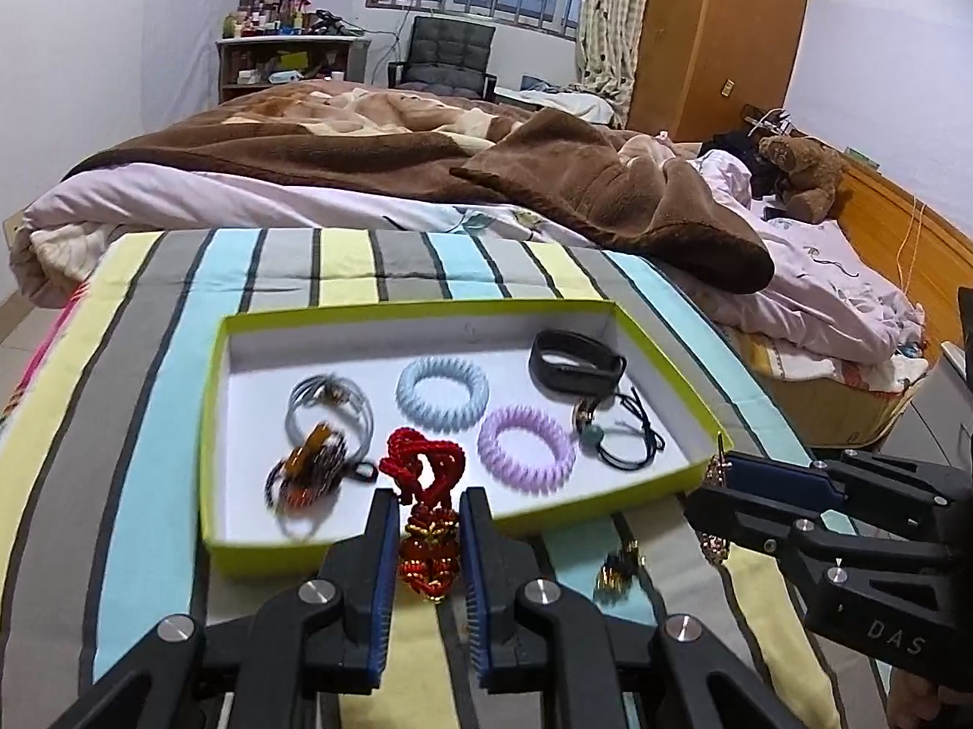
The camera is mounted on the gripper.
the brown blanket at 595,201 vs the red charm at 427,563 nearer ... the red charm
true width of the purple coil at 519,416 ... 5 cm
